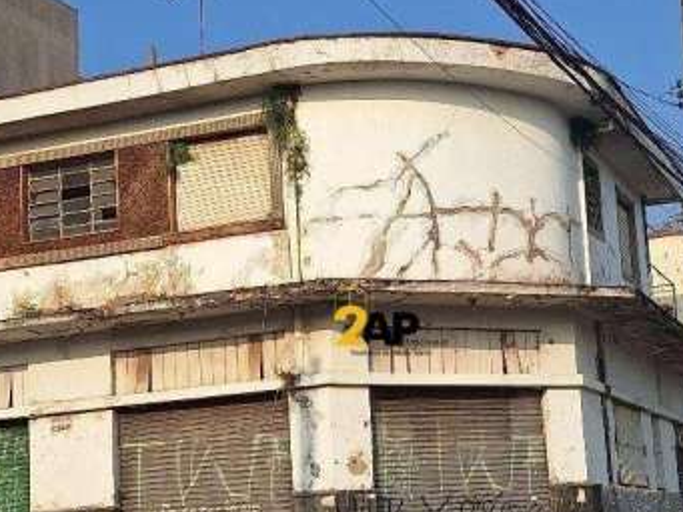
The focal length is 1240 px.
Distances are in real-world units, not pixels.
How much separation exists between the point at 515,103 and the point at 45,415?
743 cm

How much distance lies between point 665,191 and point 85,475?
11106mm

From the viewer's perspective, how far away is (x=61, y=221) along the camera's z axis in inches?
664

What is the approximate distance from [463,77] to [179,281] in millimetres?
4440

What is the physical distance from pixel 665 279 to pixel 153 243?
528 inches

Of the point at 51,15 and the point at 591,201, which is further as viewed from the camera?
the point at 51,15

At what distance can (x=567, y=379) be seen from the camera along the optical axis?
1580 centimetres

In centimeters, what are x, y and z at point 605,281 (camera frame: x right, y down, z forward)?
(383, 36, 1780)

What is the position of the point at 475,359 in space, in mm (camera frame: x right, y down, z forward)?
(1698, 1304, 15583)

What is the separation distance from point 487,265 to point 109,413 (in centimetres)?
521

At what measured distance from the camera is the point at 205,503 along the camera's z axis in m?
15.5

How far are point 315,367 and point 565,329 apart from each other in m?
3.40

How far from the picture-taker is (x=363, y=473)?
14.8m

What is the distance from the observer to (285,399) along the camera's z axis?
15219 mm

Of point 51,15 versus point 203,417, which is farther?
point 51,15

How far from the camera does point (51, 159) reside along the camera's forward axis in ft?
55.5

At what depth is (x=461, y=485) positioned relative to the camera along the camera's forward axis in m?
15.4

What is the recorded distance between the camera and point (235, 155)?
52.4 feet

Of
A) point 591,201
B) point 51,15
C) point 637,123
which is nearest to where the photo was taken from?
point 637,123

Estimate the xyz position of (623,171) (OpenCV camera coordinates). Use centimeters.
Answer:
(453, -137, 1979)

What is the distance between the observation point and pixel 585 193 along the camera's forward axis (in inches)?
690

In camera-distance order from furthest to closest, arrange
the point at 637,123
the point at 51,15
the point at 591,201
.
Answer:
the point at 51,15, the point at 591,201, the point at 637,123
